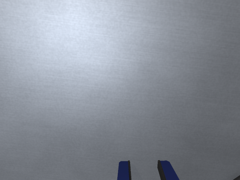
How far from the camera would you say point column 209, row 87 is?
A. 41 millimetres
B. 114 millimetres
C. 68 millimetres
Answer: C.
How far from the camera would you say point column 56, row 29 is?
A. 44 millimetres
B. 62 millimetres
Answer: B.
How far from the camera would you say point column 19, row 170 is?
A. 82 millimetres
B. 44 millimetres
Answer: A.
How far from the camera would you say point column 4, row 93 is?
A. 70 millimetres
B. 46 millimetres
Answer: A.
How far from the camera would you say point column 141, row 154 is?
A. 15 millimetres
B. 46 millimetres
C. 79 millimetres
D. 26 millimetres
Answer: C.
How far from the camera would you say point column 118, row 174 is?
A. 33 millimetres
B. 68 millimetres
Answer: B.
